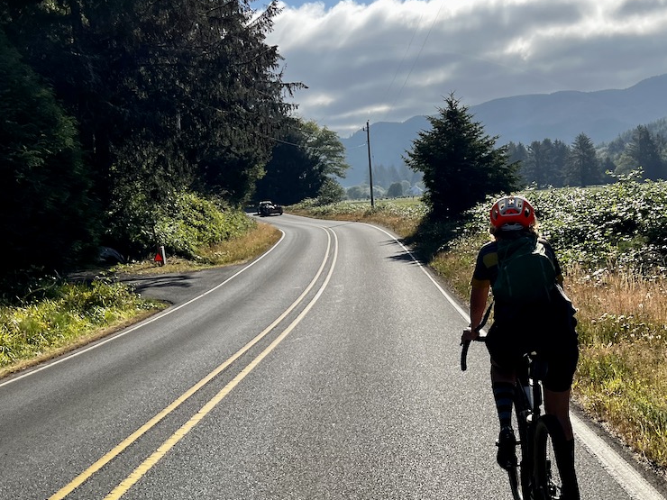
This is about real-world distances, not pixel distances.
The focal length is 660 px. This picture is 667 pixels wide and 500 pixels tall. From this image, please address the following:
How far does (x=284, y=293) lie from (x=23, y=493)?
47.9 ft

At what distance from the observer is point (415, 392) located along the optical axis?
7983 millimetres

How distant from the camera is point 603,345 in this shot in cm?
873

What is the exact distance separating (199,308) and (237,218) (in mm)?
29714

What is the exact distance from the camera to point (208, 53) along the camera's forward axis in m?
27.5

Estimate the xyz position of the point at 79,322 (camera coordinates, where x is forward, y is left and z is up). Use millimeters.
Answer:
(16384, 5951, -1774)

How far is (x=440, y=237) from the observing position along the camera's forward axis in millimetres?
32910

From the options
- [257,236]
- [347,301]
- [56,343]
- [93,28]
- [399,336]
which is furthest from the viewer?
[257,236]

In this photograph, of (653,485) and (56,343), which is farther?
(56,343)

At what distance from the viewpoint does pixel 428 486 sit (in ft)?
16.4

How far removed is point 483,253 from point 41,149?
18.2 metres

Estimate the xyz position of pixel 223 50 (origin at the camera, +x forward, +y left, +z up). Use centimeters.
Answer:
(2794, 427, 791)

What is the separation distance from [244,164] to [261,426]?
43369 mm

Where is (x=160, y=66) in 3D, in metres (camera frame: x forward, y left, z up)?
(26.44, 6.37, 6.84)

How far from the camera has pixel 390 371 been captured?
923 cm

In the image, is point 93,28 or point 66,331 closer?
point 66,331

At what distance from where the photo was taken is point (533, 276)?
12.1ft

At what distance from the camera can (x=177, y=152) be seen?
28.3 metres

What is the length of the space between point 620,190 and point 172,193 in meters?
18.9

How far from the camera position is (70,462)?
642cm

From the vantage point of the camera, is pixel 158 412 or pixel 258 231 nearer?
pixel 158 412

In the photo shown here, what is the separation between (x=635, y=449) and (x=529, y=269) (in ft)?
8.71

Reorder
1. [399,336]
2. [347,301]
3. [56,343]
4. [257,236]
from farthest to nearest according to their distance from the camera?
[257,236] → [347,301] → [56,343] → [399,336]
